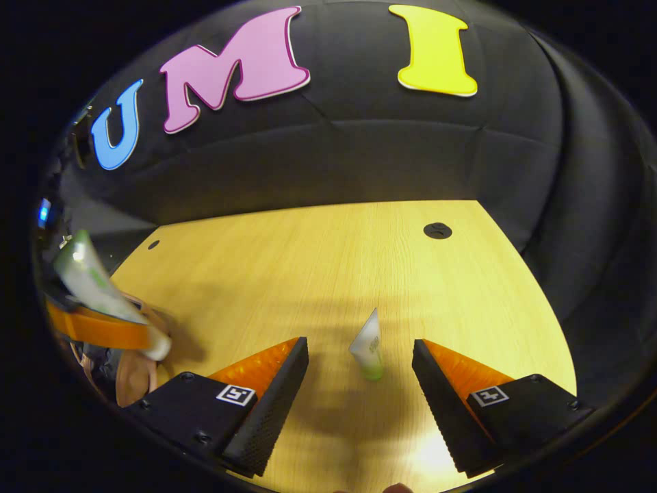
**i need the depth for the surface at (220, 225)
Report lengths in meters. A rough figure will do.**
0.57 meters

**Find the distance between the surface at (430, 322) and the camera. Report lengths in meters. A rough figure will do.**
0.24 meters

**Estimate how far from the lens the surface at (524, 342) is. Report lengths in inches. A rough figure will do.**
7 inches

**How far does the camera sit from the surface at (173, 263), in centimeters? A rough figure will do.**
46 centimeters

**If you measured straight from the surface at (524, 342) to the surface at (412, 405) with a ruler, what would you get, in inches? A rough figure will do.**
7 inches

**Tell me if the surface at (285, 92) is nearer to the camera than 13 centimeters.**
No

